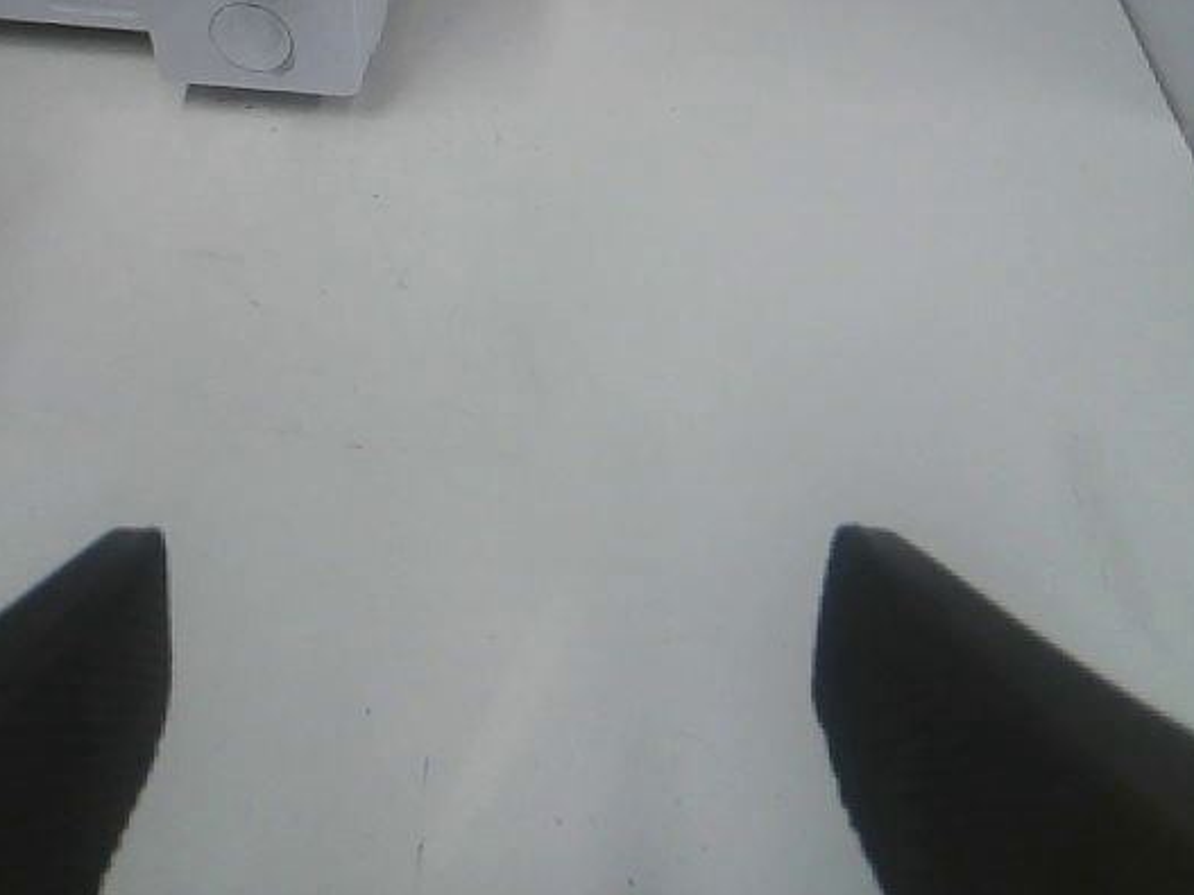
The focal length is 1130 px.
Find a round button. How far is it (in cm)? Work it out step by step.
Pixel: (250, 35)
Endpoints: (211, 38), (291, 38)
Apparent size = 291 - 211 = 80 px
Real size: about 3.5 cm
Distance from the camera = focal length * real size / apparent size = 1130 * 3.5 / 80 = 49.4 cm
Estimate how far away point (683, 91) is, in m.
0.555
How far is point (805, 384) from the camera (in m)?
0.443
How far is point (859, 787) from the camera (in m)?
0.111
